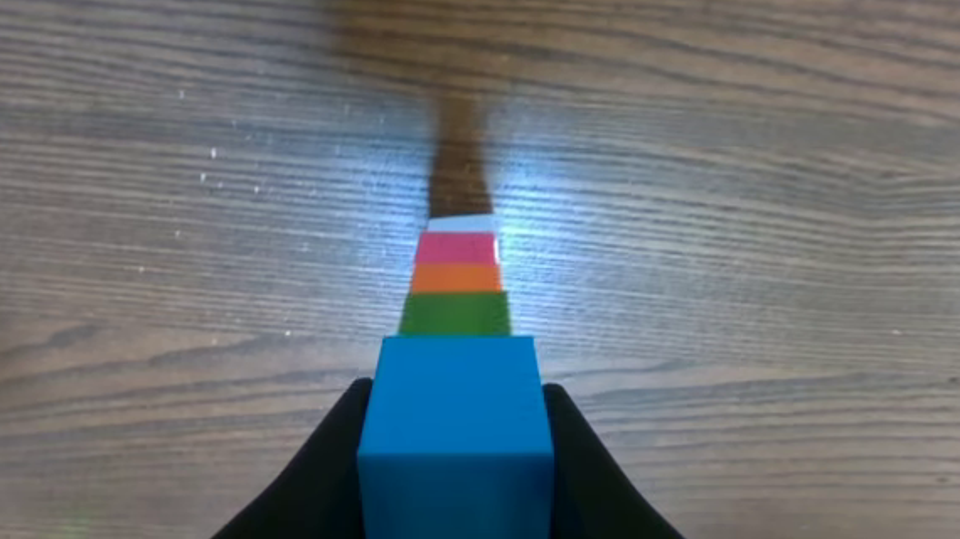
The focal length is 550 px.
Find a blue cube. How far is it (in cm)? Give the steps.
Location: (457, 440)
Opposite edges: (362, 438), (549, 438)
Span in pixels = 549 − 362 = 187 px
True span ≈ 2.5 cm
Depth = focal length × true span ÷ span in pixels = 550 × 2.5 ÷ 187 = 7.4 cm
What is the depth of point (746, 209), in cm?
21.3
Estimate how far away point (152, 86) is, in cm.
19.7
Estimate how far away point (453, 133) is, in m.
0.202
